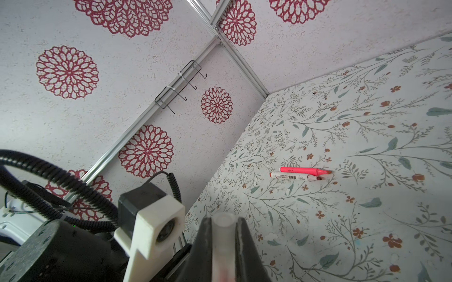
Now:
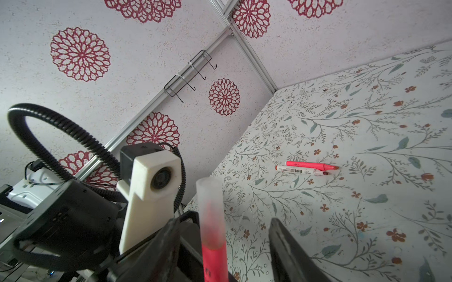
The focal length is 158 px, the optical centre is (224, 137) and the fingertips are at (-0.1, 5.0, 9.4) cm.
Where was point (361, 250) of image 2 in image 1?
[358, 258]
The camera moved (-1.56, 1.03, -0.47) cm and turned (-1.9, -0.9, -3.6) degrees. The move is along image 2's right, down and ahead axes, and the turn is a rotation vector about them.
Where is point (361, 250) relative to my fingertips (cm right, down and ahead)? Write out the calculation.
Same point in image 1: (358, 258)
Lens distortion: small, but non-square pixels can throw off triangulation
Depth by eye: about 22.1 cm
Right of the camera: about 19.2 cm
Down from the camera: about 14.9 cm
Offset = (right, down, depth) - fingertips = (19.2, 14.9, 22.1) - (-0.1, 5.0, 9.4) = (19.3, 9.9, 12.7) cm
Between the fingers? no
